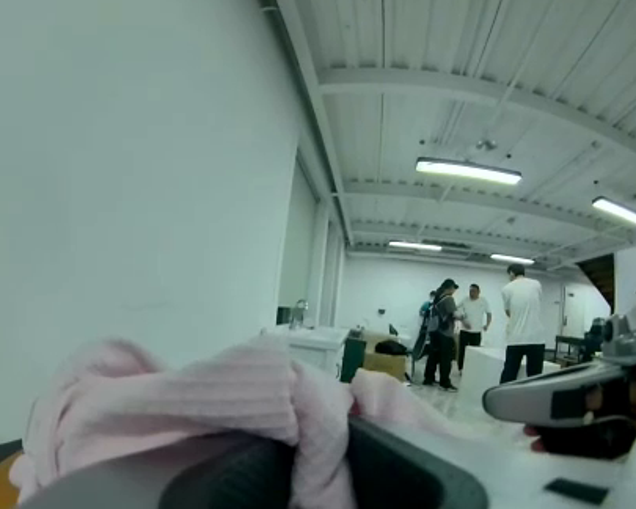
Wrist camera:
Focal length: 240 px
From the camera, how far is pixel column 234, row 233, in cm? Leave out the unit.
108.2

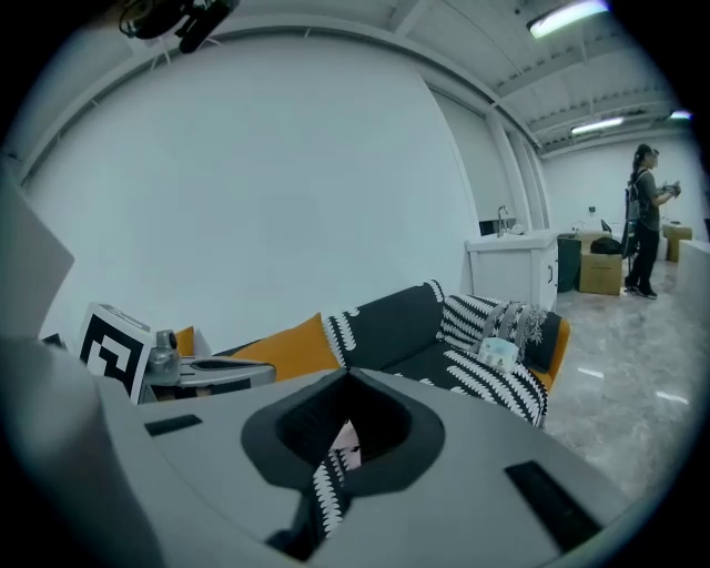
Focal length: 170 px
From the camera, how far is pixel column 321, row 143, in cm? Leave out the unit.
61.1

